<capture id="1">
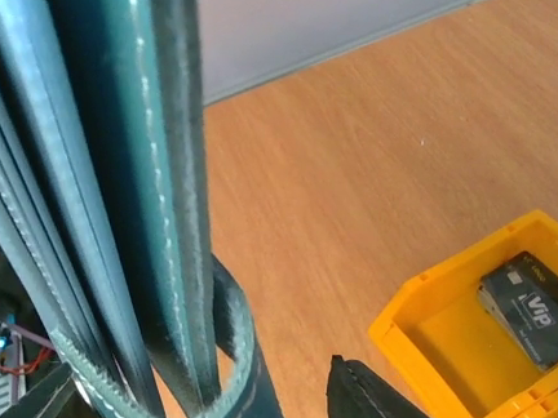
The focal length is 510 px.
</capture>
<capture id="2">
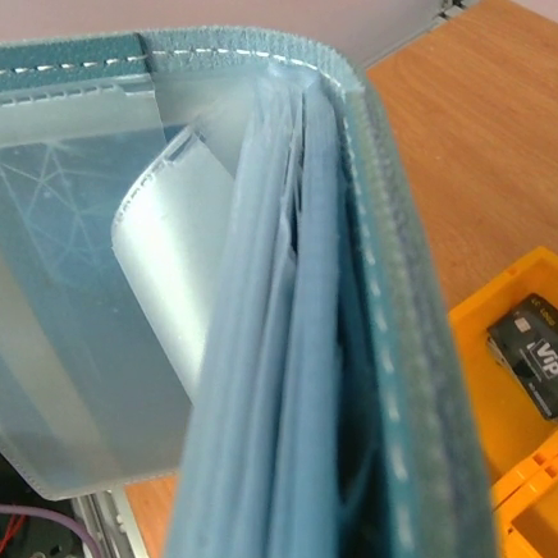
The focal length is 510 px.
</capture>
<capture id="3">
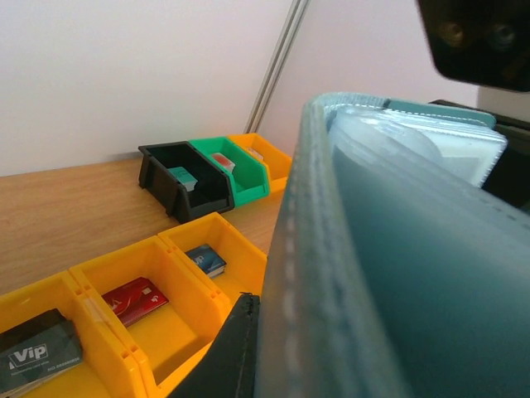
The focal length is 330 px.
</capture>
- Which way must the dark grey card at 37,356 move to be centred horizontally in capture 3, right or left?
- Right
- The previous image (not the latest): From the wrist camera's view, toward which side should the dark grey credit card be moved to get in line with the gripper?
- Left
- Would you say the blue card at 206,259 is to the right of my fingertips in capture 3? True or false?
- False
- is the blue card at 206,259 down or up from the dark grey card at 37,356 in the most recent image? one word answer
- Up
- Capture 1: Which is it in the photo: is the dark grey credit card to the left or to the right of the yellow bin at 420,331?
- Right
